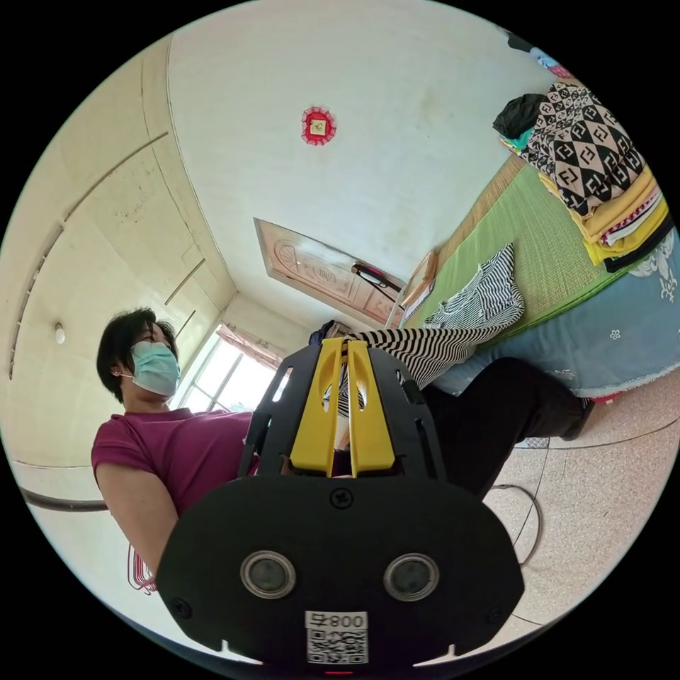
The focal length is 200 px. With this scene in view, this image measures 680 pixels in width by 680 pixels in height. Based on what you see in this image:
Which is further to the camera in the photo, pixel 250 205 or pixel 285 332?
pixel 285 332

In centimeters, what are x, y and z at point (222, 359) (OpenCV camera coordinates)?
(-258.1, 32.2, 379.5)

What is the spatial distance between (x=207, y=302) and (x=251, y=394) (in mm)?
1997

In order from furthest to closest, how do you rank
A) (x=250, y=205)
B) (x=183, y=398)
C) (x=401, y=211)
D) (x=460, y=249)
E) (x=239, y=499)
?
(x=183, y=398) → (x=250, y=205) → (x=401, y=211) → (x=460, y=249) → (x=239, y=499)

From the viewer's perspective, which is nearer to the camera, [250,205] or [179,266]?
[250,205]

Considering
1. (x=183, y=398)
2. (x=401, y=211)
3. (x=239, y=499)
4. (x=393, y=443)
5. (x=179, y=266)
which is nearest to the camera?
(x=239, y=499)

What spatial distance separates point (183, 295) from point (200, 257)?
26.82 inches

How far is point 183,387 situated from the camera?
3368 millimetres

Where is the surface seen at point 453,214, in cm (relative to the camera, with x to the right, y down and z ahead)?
(74.2, -86.1, 102.9)

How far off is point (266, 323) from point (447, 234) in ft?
11.491

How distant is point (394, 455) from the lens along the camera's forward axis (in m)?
0.061

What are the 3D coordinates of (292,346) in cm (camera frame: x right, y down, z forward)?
(-95.7, 3.1, 375.6)

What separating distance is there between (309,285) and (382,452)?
290.5 cm

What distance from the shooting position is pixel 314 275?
2.515 meters

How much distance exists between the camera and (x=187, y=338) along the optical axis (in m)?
3.131

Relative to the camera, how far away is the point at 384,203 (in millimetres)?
1208

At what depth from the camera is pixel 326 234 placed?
174.5cm

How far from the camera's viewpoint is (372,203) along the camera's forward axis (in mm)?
1255

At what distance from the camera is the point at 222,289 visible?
3431 millimetres

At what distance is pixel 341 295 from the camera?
2.670 meters

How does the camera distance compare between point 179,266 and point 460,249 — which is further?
point 179,266

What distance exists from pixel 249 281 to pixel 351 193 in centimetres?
277.5

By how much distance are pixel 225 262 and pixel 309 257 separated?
2.020 metres
